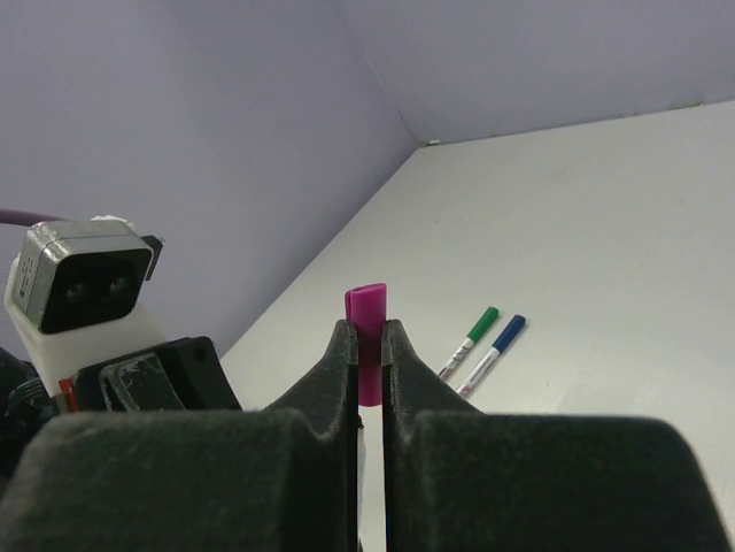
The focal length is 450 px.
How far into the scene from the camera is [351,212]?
0.89 meters

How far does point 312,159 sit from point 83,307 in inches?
26.96

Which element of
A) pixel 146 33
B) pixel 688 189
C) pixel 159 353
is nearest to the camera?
pixel 159 353

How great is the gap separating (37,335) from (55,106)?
1.874ft

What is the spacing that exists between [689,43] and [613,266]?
1.036 ft

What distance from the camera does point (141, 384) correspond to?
0.18 m

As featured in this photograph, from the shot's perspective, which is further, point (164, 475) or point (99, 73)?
point (99, 73)

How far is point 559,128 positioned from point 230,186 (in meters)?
0.53

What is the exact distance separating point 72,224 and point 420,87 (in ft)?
2.54

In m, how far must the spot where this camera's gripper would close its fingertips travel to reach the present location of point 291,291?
0.64

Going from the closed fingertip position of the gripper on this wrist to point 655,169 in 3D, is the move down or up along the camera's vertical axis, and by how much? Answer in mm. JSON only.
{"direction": "up", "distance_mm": 139}

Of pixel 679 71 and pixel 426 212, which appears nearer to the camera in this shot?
pixel 679 71

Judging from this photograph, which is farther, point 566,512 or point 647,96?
point 647,96

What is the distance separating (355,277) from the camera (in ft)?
2.25

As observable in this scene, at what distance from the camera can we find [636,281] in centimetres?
39.7

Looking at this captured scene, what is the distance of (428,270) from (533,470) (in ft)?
1.84

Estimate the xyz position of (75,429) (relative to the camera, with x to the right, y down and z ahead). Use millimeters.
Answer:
(-23, 11, 34)

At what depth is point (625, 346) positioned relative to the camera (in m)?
0.36

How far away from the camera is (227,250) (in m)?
0.76

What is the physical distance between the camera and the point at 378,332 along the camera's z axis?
0.435 feet

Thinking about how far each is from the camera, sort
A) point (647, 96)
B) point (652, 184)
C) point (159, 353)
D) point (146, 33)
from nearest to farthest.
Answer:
point (159, 353), point (652, 184), point (647, 96), point (146, 33)

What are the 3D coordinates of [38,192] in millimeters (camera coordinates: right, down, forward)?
(-453, -120, 599)

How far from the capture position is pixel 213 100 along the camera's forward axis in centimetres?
71.2

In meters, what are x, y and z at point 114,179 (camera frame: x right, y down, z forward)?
(-0.379, -0.148, 0.648)

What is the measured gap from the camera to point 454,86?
79.4 cm

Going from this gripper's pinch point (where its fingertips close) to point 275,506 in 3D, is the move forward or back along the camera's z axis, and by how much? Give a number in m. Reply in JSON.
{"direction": "back", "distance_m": 0.117}

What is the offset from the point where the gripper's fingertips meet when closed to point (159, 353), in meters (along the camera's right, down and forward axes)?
(-0.097, 0.017, 0.054)
